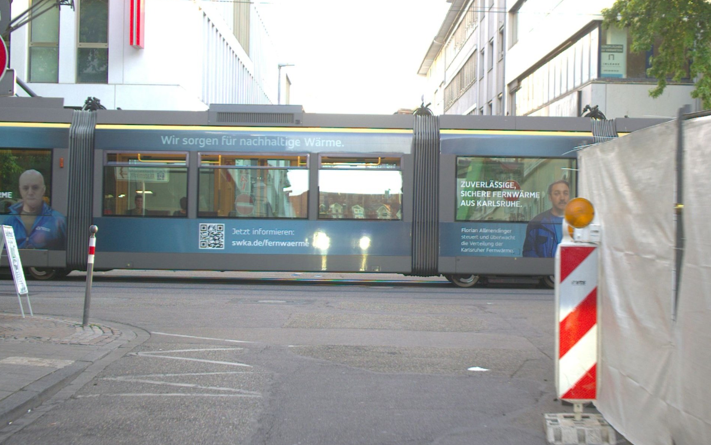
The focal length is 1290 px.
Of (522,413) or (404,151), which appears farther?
(404,151)

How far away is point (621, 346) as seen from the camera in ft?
27.0

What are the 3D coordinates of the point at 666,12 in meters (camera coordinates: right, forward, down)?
(7.39, 30.62, -4.95)

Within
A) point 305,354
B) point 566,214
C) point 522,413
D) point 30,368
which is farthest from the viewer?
point 566,214

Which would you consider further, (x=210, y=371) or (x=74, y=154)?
(x=74, y=154)

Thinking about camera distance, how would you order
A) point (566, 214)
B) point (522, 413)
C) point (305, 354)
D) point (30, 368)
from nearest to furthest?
point (522, 413) < point (30, 368) < point (305, 354) < point (566, 214)

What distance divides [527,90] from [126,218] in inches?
1208

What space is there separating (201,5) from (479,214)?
15.9m

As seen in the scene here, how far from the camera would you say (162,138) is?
24534mm

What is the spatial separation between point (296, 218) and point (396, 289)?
235 cm

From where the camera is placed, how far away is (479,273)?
80.2ft

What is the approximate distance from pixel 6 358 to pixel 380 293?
469 inches

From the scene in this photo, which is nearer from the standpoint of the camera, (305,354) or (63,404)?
(63,404)

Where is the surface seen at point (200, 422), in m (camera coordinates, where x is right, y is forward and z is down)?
(-1.11, 9.30, 1.43)

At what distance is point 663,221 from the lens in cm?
693

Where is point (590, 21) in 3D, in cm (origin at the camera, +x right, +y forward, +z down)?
(685, 3758, -582)

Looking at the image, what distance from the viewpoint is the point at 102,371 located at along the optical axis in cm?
1187

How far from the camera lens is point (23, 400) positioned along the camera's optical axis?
9.90m

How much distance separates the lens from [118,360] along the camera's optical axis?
12.6 meters

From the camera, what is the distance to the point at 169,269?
24470 millimetres

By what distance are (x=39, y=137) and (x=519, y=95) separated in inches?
1280

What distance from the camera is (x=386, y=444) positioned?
847 cm

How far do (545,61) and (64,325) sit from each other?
33349 mm
